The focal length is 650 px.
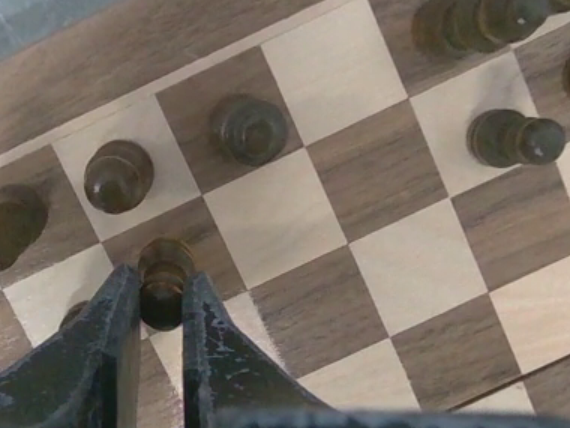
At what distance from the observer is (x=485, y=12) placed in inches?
5.68

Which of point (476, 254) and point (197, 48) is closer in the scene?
point (197, 48)

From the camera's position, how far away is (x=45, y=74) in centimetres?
16.3

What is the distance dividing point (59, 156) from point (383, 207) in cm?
8.9

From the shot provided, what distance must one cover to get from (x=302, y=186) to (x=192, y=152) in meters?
0.031

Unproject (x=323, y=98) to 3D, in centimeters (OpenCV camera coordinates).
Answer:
(1.0, -3.1, 17.6)

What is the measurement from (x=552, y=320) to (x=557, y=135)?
0.063 meters

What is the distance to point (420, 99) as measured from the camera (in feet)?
0.591

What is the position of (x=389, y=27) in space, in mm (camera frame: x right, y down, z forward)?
(27, -49, 176)

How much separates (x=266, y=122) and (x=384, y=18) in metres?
0.045

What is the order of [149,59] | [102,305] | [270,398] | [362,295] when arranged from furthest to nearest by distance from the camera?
[362,295] > [149,59] > [102,305] > [270,398]

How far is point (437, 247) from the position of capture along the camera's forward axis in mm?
188

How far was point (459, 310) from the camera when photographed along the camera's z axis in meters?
0.192

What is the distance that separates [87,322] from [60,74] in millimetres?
84

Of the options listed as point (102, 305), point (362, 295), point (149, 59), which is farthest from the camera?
point (362, 295)

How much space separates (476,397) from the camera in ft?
0.649

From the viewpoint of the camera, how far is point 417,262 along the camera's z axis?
188 millimetres

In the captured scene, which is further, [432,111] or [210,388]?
[432,111]

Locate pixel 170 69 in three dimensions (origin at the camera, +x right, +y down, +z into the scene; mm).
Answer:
(-30, -38, 168)

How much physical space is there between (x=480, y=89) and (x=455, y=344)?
0.072 meters

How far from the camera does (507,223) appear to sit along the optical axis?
19.0 cm

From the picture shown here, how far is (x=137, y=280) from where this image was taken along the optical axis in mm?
132

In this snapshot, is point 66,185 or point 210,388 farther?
point 66,185
